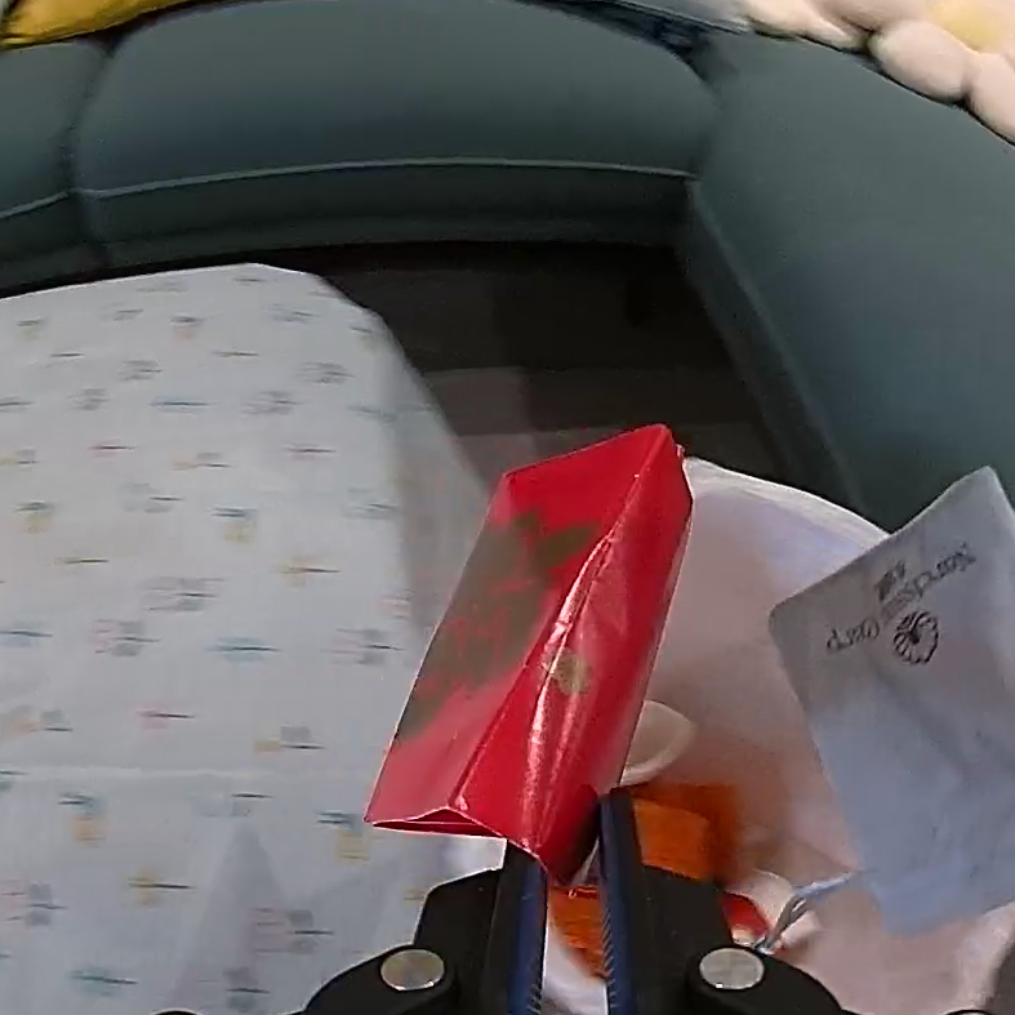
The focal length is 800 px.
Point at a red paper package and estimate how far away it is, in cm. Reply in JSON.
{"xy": [529, 688], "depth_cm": 11.7}
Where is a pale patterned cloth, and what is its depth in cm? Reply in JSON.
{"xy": [70, 782], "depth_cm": 24.2}
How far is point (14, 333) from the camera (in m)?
0.339
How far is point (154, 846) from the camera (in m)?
0.239
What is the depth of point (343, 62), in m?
0.650
